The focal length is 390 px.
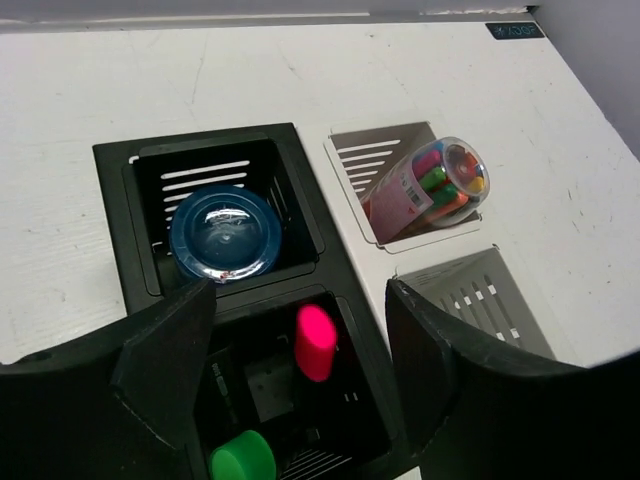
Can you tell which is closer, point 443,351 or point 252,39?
point 443,351

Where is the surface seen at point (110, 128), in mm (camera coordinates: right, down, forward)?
(-175, -100, 338)

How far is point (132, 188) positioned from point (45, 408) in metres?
0.144

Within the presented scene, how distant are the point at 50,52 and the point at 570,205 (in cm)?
56.7

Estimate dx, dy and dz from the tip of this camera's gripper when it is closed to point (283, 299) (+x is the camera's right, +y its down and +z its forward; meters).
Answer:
(-0.008, 0.009, 0.034)

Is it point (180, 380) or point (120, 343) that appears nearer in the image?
point (120, 343)

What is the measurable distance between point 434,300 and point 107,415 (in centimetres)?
26.2

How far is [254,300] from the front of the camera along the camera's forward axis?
179 millimetres

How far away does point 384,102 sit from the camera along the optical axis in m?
0.444

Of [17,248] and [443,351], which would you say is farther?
[17,248]

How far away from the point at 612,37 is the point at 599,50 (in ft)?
0.070

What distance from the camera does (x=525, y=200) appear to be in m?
0.442

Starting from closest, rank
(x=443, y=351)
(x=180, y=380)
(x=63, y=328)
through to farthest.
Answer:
(x=443, y=351) → (x=180, y=380) → (x=63, y=328)

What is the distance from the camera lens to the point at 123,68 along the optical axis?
36.6 centimetres

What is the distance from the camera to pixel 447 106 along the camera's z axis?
0.471 meters

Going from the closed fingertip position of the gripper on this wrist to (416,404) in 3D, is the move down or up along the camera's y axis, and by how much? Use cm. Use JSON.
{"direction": "down", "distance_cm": 2.5}

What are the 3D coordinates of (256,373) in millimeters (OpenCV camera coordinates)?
(-39, 90, 272)

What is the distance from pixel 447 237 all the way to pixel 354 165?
86 millimetres

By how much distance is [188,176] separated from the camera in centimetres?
21.8

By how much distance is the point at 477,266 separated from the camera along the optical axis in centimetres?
24.8

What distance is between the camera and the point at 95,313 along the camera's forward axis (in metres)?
0.277

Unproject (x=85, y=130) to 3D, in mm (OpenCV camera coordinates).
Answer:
(-193, -96, 331)

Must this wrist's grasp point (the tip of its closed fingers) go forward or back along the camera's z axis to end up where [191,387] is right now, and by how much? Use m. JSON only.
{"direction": "back", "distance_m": 0.028}

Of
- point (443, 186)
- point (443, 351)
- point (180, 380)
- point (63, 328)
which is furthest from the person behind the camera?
point (63, 328)

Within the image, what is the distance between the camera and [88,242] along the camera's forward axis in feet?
0.970

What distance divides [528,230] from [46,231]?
1.492 feet

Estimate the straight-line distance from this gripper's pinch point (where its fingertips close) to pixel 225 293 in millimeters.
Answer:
44
